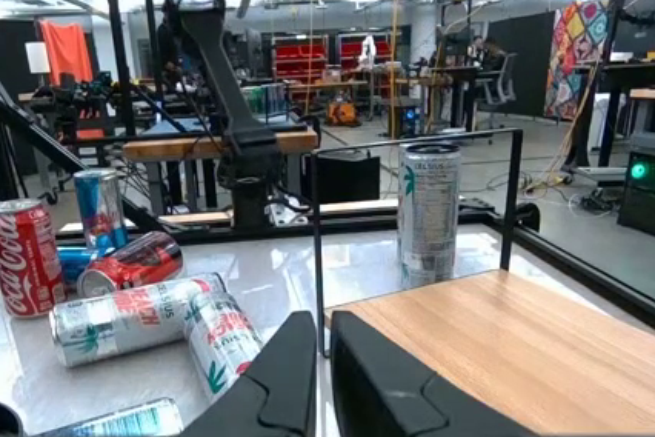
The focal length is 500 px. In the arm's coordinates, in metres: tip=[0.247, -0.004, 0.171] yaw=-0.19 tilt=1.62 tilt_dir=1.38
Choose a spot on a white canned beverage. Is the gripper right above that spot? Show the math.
White canned beverage: at (114, 323)
Spot straight below the gripper: below the image
Gap right in the image ≈ -0.151 m
Gap up in the image ≈ 0.285 m
Image right, in the arm's axes = (cos(yaw), sin(yaw)) = (cos(-0.19), sin(-0.19)) = (0.982, -0.189)
Image up, in the arm's axes = (-sin(yaw), cos(yaw)) = (0.189, 0.982)
Move = gap right * image right + gap up * image up = -0.151 * (0.982, -0.189) + 0.285 * (0.189, 0.982) = (-0.094, 0.308) m
New position = tip + move = (0.247, -0.004) + (-0.094, 0.308) = (0.153, 0.304) m
Distance to move = sqrt((-0.094)^2 + 0.308^2) = 0.322 m
Lined up (within 0.02 m)? 0.322 >= 0.02, so no
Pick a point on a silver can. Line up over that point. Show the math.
Silver can: at (432, 160)
Spot straight below the gripper: below the image
Gap right in the image ≈ 0.144 m
Gap up in the image ≈ 0.393 m
Image right, in the arm's axes = (cos(yaw), sin(yaw)) = (cos(-0.19), sin(-0.19)) = (0.982, -0.189)
Image up, in the arm's axes = (-sin(yaw), cos(yaw)) = (0.189, 0.982)
Move = gap right * image right + gap up * image up = 0.144 * (0.982, -0.189) + 0.393 * (0.189, 0.982) = (0.216, 0.359) m
New position = tip + move = (0.247, -0.004) + (0.216, 0.359) = (0.463, 0.355) m
Distance to move = sqrt(0.216^2 + 0.359^2) = 0.419 m
Lined up before the move (within 0.02 m)? 0.419 >= 0.02, so no
